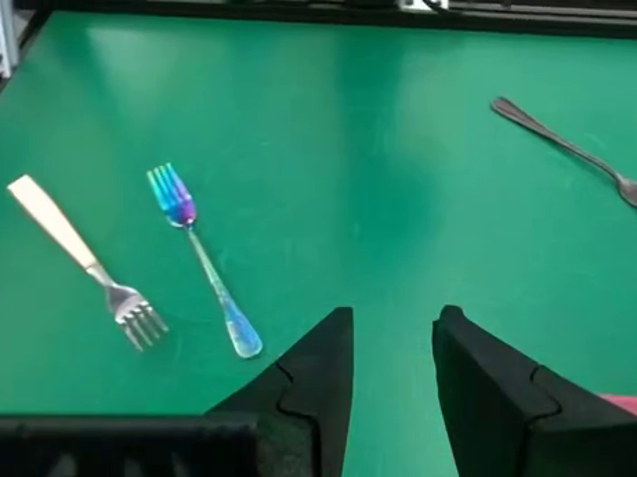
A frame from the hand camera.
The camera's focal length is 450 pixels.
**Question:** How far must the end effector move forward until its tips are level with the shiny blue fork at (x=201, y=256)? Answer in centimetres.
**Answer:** about 23.5 centimetres

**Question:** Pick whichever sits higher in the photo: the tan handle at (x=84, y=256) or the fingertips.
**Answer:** the tan handle at (x=84, y=256)

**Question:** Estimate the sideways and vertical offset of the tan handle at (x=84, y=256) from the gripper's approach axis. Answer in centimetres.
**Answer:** left: 22.0 centimetres; down: 7.0 centimetres

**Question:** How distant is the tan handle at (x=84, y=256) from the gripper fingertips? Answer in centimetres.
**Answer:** about 32.5 centimetres

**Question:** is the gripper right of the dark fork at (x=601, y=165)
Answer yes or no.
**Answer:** no

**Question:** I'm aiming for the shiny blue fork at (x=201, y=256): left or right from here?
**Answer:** left

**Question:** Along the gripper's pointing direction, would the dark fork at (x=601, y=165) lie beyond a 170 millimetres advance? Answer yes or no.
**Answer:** yes

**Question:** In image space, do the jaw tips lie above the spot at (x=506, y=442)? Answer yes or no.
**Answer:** yes

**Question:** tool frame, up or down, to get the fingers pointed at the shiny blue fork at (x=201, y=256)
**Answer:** down

